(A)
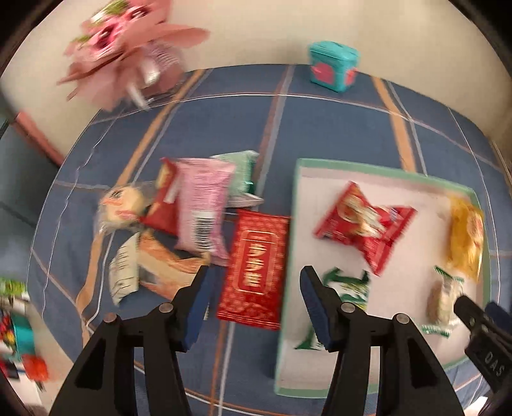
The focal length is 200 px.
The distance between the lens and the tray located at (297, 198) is 8.2 in.
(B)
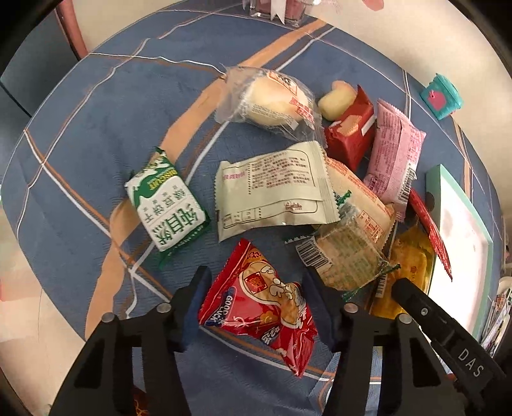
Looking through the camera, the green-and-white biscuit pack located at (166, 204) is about 4.9 in away.
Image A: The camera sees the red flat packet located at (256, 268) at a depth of 7.0 in.
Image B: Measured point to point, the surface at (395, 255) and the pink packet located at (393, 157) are 3.2 in apart.
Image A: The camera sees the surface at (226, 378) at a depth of 5.7 in.
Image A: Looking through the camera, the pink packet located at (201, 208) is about 6.5 in away.
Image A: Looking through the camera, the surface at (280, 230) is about 7.5 in away.
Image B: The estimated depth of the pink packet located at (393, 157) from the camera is 5.1 in.
